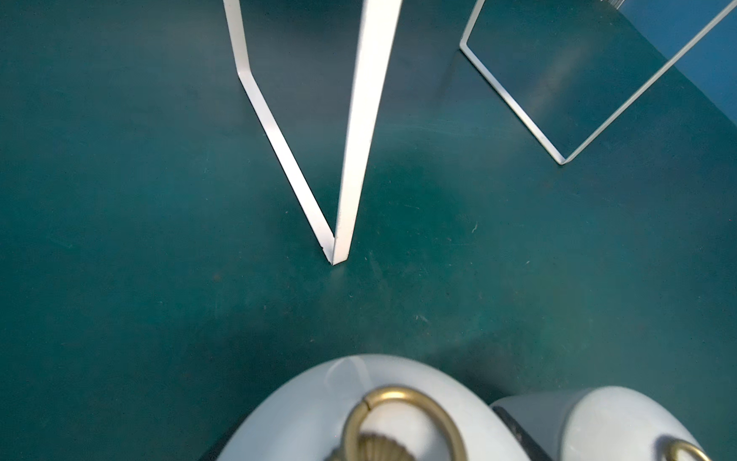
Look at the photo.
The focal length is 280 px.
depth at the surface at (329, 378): 0.072 m.
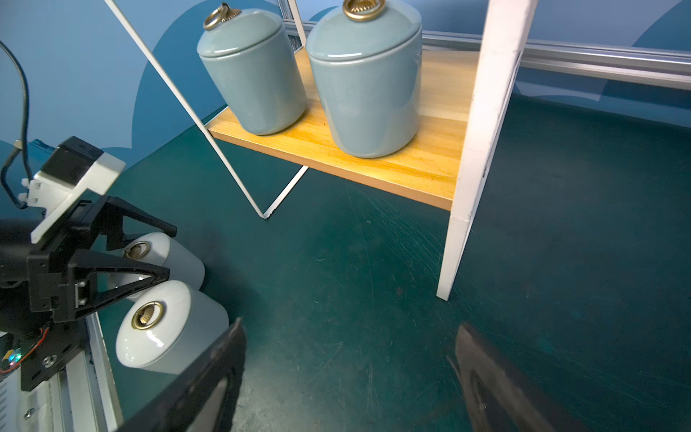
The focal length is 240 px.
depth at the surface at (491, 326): 0.257 m.
